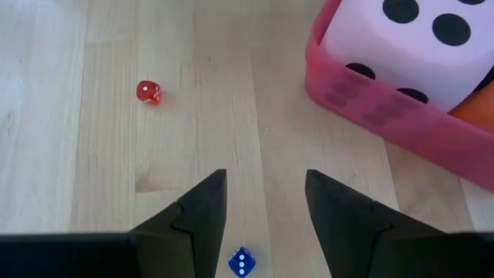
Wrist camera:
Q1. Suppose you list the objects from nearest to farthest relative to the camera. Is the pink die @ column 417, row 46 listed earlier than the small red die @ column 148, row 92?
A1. Yes.

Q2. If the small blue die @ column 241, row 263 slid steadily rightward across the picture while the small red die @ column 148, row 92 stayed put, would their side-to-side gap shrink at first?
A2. No.

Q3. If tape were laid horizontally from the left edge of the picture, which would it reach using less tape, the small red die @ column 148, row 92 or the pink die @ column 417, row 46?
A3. The small red die.

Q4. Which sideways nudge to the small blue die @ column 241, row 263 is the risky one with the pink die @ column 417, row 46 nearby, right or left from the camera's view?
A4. Right.

